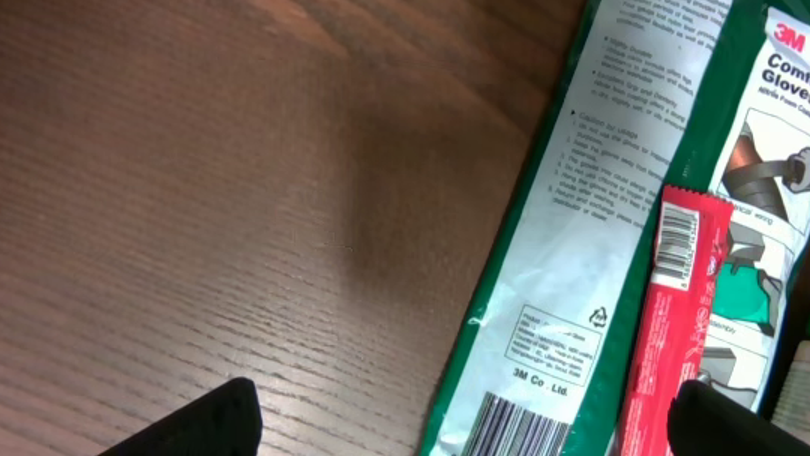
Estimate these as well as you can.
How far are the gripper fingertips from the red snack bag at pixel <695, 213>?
14.5 centimetres.
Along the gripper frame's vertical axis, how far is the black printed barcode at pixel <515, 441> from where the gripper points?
8.6 centimetres down.
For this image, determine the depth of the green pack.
20.0 centimetres.
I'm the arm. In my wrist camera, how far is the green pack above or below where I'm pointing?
4.5 centimetres up.
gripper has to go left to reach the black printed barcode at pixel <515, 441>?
No.
